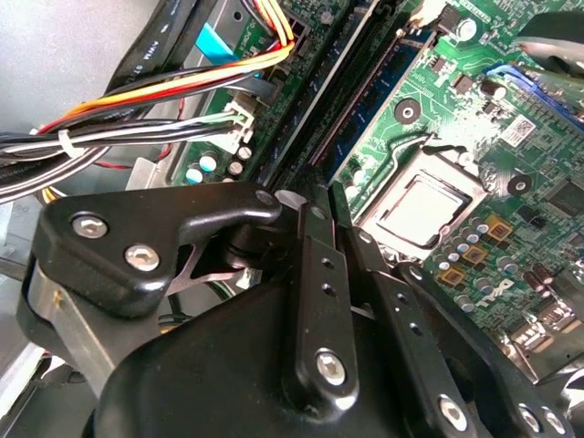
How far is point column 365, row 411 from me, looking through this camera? 6.8 cm
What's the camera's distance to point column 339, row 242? 12.8 cm
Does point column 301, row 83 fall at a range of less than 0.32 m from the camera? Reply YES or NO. YES
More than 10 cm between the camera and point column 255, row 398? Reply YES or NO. NO
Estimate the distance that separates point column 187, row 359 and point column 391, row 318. 4.9 cm
